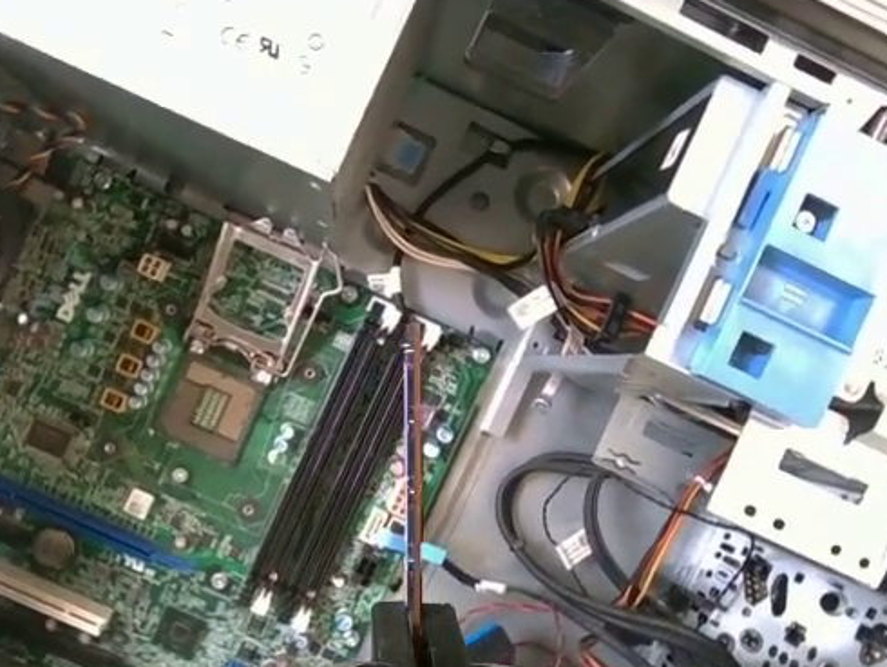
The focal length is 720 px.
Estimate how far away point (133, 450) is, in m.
0.355
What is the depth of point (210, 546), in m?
0.360
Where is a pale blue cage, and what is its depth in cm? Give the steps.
Pixel: (799, 270)
Edge pixels: (747, 397), (857, 129)
Apparent size = √((857 - 747)² + (397 - 129)²) = 290 px
Physical size ≈ 8.2 cm
Depth = focal length × physical size / apparent size = 720 × 8.2 / 290 = 20.4 cm
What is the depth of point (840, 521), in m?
0.218
